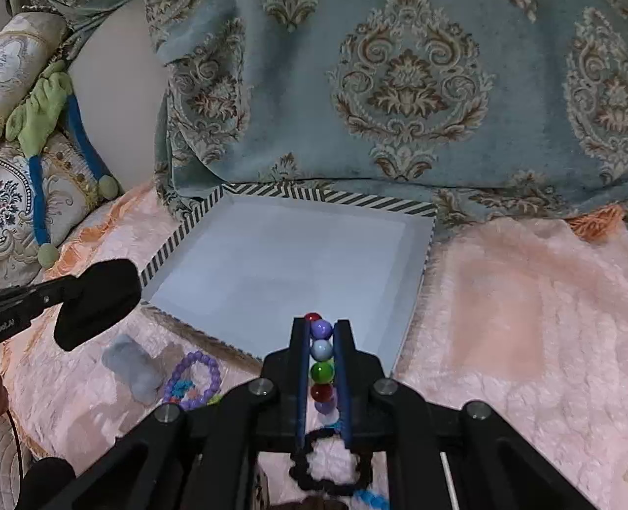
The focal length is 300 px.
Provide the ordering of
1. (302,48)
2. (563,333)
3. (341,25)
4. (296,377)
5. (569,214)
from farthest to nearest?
1. (302,48)
2. (341,25)
3. (569,214)
4. (563,333)
5. (296,377)

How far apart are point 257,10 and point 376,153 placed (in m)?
0.260

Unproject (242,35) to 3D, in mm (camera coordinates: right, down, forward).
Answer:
(-118, -358, 386)

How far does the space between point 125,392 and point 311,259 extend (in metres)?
0.271

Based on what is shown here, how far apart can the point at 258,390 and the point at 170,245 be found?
36.9 cm

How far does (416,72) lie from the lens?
30.7 centimetres

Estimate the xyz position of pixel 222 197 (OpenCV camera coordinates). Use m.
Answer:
(-0.146, -0.091, 0.458)

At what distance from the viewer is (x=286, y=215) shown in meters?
0.410

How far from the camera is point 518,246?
279 millimetres

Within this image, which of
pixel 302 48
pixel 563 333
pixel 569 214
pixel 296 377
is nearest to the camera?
pixel 296 377

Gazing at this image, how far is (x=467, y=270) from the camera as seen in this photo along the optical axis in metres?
0.295

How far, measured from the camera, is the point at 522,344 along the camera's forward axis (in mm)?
220

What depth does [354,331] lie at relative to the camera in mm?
277

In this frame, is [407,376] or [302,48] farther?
[302,48]

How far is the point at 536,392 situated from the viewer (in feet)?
0.606

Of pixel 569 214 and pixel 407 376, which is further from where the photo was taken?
pixel 569 214

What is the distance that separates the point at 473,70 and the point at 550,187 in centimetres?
17.4

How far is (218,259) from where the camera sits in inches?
15.30

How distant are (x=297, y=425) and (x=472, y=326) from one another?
0.770ft

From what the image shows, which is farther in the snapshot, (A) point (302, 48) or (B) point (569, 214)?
(A) point (302, 48)

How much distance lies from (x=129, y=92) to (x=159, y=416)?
0.746 m

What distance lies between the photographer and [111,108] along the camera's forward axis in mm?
582

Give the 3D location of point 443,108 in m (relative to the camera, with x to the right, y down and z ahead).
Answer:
(0.159, -0.179, 0.313)
